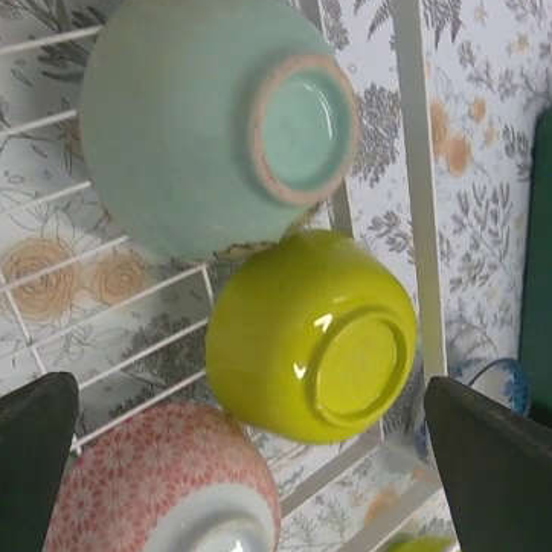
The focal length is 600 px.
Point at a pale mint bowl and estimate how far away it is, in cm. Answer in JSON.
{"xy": [217, 112], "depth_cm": 20.0}
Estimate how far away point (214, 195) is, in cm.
21.5
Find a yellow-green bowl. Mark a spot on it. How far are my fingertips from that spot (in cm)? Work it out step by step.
Where the fingertips would meet: at (249, 389), depth ≈ 14.9 cm
Yellow-green bowl: at (313, 325), depth ≈ 26.0 cm
Forward = object depth - fingertip depth = 26.0 - 14.9 = 11.1 cm
Right of the fingertips ≈ 2.7 cm
Down from the fingertips ≈ -1.4 cm
Straight-line distance = √(forward² + right² + down²) = √(11.1² + 2.7² + (-1.4)²) = 11.5 cm
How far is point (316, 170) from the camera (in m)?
0.225
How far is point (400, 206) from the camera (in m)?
0.421
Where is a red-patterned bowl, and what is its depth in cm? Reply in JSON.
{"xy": [166, 516], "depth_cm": 24.3}
